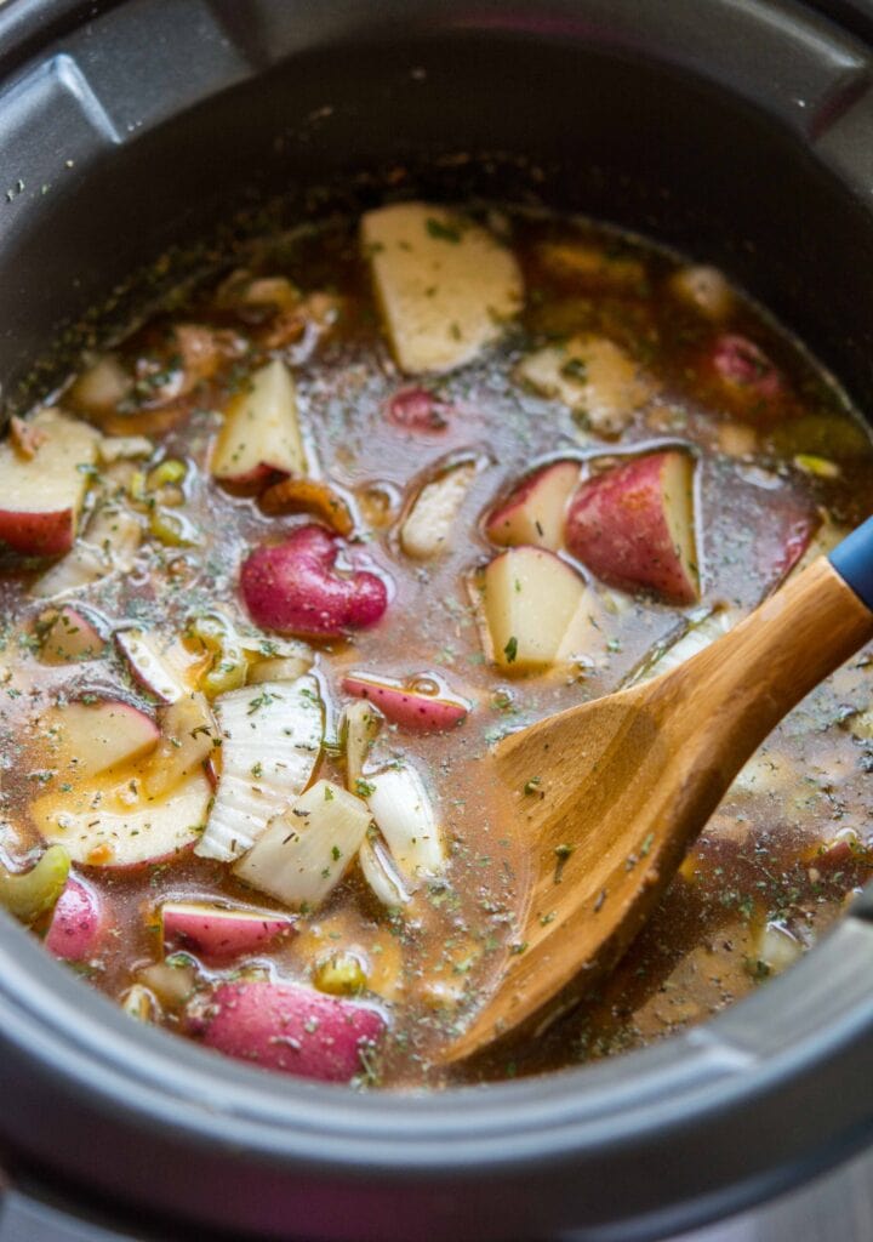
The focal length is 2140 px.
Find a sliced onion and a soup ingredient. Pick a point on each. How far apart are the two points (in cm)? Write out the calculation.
Sliced onion: pixel (262, 761), depth ≈ 46.9 cm
Soup ingredient: pixel (289, 1030), depth ≈ 42.7 cm
Gap in the image plane ≈ 5.2 cm
Depth gap = 46.9 - 42.7 = 4.2 cm
Distance = √(gap in the image plane² + depth gap²) = √(5.2² + 4.2²) = 6.7 cm
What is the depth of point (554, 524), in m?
0.509
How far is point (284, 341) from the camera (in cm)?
54.5
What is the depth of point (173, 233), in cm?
53.5
